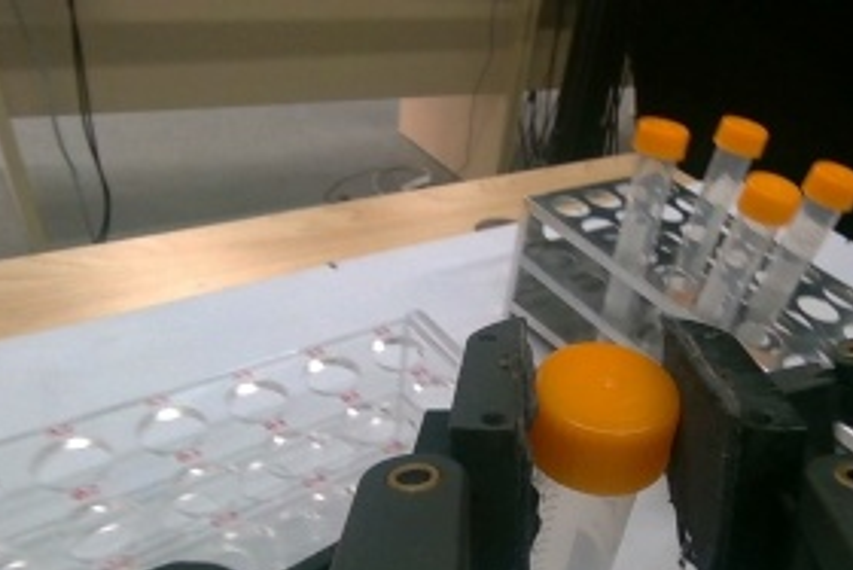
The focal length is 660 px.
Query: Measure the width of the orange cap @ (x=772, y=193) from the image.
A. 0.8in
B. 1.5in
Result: A
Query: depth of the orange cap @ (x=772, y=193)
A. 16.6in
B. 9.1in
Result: B
